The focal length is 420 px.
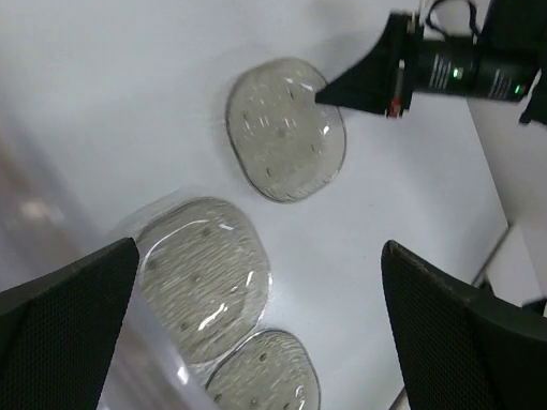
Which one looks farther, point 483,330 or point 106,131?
point 106,131

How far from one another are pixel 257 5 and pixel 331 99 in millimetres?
142

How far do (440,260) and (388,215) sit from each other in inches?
5.90

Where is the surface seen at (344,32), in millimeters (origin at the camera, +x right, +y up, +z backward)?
(99, 239, -579)

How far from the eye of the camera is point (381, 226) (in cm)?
58.9

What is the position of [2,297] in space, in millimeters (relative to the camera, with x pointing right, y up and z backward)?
(-60, -20, -93)

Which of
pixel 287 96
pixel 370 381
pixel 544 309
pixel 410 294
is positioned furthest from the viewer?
pixel 544 309

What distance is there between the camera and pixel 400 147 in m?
0.64

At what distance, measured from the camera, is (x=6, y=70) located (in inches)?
12.47

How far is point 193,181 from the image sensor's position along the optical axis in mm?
409

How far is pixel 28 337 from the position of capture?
3.31 inches

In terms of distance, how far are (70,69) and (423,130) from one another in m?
0.53

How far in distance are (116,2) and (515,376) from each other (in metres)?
0.42

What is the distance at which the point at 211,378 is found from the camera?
1.313ft

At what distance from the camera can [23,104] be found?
32.1cm

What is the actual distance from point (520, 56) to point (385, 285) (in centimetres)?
34.5

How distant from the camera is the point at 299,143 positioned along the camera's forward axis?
50.5 cm

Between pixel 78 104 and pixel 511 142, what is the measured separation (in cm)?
76.3

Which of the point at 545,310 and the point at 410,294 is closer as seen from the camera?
the point at 410,294

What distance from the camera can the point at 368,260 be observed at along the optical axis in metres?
0.56

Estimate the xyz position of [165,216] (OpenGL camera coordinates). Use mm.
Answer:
(-99, -11, -387)

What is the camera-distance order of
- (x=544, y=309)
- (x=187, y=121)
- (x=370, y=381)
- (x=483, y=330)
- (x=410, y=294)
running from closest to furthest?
(x=483, y=330) < (x=410, y=294) < (x=187, y=121) < (x=370, y=381) < (x=544, y=309)

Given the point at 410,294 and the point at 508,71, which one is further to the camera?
the point at 508,71
